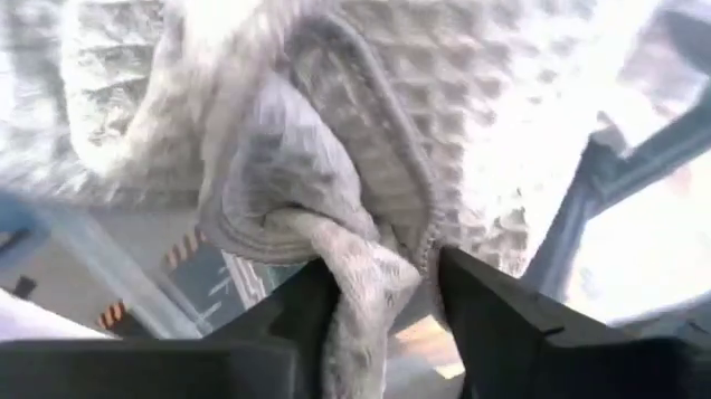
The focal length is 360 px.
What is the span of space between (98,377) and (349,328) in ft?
0.174

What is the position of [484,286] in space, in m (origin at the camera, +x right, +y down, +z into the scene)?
(0.029, 0.019, 0.080)

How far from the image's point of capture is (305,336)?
6.9cm

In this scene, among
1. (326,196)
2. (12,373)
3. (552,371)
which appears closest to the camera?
(12,373)

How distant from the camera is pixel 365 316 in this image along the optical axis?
0.266 ft

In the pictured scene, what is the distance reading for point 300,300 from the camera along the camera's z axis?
7.2 centimetres

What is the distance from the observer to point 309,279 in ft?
0.270

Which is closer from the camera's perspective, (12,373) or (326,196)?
(12,373)

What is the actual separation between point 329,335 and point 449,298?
0.121 ft

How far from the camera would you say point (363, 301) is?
8.1cm

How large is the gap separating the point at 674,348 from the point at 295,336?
2.02 inches

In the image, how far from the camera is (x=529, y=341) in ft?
0.210

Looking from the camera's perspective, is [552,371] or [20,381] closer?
[20,381]

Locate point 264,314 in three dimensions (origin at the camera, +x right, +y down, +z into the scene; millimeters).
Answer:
(-17, 21, 66)

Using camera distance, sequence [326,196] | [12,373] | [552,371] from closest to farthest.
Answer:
[12,373] → [552,371] → [326,196]

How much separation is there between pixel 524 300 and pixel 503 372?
0.053ft

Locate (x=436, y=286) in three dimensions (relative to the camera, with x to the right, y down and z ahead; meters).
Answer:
(0.024, 0.026, 0.108)

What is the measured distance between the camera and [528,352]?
0.065 meters

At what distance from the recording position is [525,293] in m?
0.075

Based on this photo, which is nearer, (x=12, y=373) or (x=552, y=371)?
(x=12, y=373)

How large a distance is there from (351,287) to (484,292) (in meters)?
0.030

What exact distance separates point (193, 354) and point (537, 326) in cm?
5.5

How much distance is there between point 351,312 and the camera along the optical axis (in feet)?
0.266
